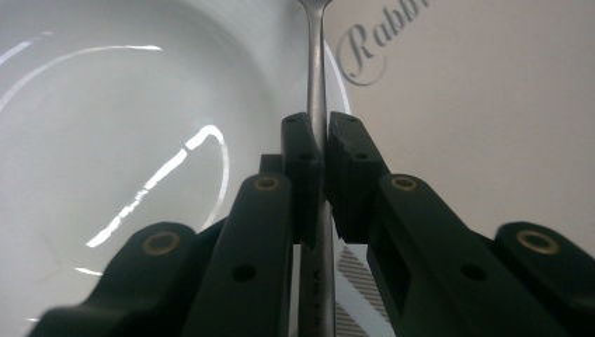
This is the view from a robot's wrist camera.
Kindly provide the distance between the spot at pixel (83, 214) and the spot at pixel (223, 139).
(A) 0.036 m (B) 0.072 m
B
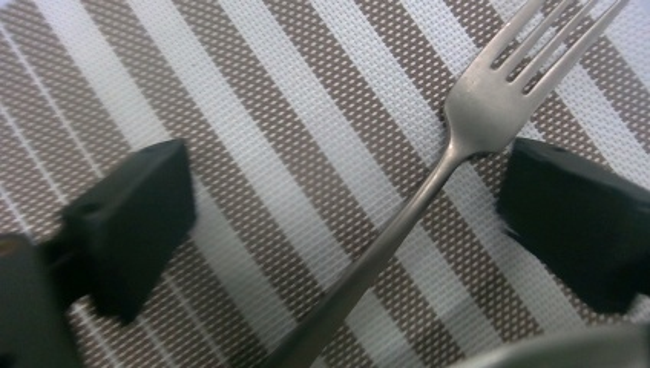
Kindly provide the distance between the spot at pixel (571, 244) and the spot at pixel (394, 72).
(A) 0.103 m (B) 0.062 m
B
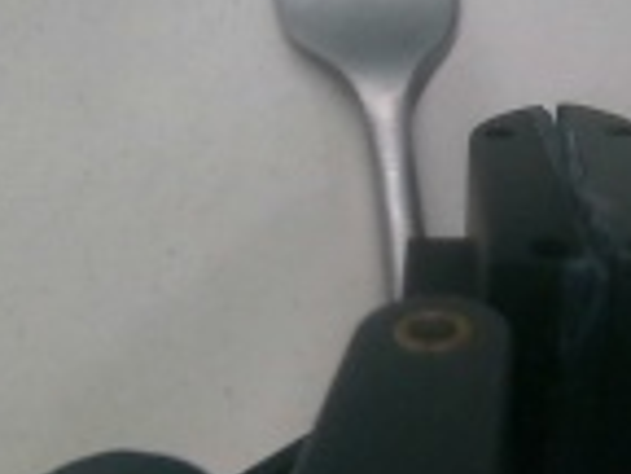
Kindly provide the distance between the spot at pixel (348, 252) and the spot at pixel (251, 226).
0.012 m.
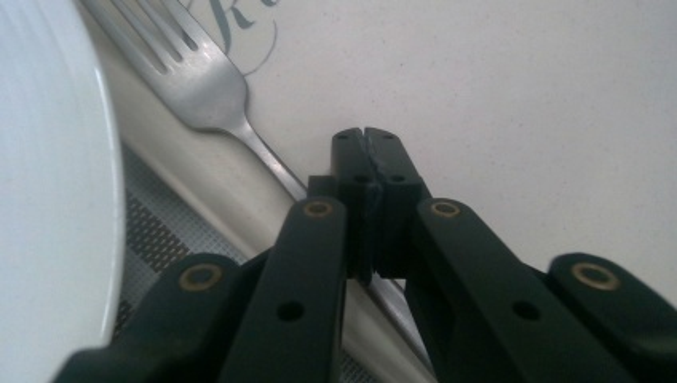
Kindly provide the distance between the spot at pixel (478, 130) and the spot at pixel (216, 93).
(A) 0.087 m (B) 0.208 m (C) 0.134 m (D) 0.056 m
A
